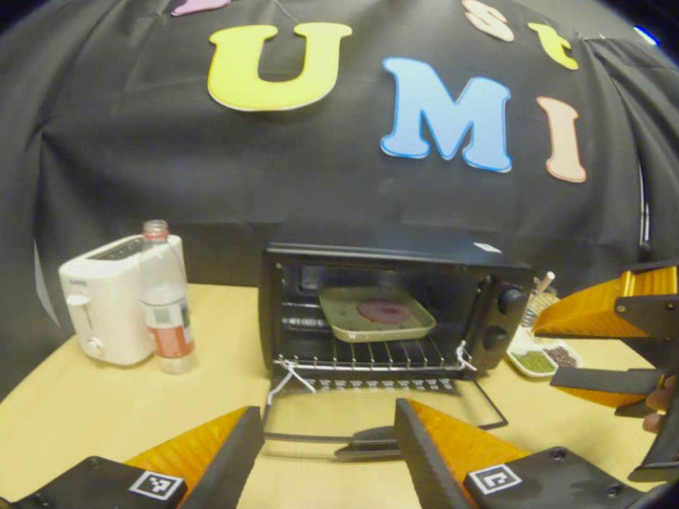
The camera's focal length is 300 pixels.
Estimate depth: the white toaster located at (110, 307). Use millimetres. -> About 309 millimetres
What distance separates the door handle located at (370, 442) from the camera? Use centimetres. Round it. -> About 24 centimetres
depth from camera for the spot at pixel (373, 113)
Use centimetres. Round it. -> About 62 centimetres
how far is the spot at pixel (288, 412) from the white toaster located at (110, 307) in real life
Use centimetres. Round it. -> About 29 centimetres
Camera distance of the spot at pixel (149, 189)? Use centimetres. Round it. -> About 59 centimetres
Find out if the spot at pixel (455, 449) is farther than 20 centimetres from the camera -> No
